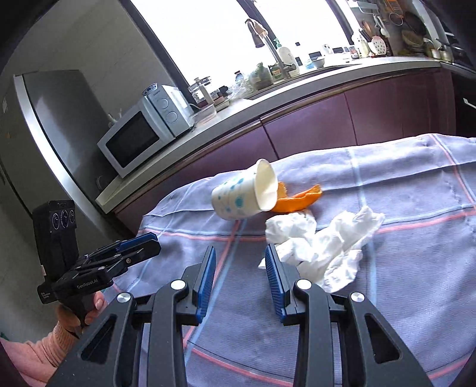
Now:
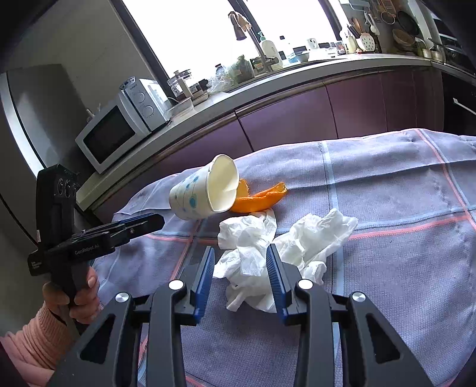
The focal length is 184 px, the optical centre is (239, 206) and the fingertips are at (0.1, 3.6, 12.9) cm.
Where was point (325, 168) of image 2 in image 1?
[354, 172]
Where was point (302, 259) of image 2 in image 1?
[341, 249]
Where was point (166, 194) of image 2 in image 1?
[202, 196]
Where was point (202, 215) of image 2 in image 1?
[246, 214]
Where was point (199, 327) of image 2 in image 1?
[246, 317]
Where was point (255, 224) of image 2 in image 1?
[300, 220]
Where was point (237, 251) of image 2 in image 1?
[288, 244]
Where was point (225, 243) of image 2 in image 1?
[273, 238]
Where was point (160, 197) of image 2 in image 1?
[194, 199]
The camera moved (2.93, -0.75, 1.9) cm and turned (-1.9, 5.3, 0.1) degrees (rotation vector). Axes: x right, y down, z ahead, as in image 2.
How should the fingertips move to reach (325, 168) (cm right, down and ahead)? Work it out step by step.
Same point in image 1: (354, 172)
Lens distortion: too large to triangulate
Estimated depth ~ 19.4 cm
Right of the camera ~ 10.1 cm
Down from the camera ~ -4.4 cm
Offset = (right, down, depth) - fingertips = (10.1, -4.4, 19.4) - (0.1, 3.6, 12.9) = (10.0, -8.0, 6.5) cm
Would the fingertips close on that exact spot? no
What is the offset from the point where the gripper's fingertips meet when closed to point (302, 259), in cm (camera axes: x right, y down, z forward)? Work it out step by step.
Same point in image 1: (341, 249)
Lens distortion: too large to triangulate
Estimated depth ~ 13.0 cm
Right of the camera ~ 4.8 cm
Down from the camera ~ 4.0 cm
Offset = (right, down, depth) - fingertips = (4.8, 4.0, 13.0) - (0.1, 3.6, 12.9) = (4.7, 0.4, 0.1) cm
Would the fingertips close on that exact spot? maybe
